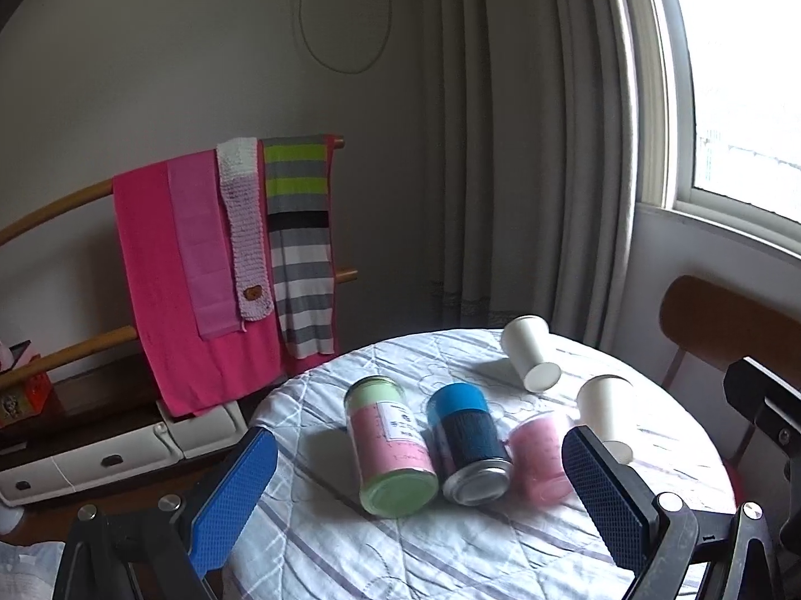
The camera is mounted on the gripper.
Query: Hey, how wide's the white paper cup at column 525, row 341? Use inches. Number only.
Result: 2.3
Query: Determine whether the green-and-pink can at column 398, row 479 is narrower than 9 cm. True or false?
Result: True.
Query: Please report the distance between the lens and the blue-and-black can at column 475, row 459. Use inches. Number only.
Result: 10.3
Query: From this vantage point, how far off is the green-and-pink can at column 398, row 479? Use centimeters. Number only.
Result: 24.7
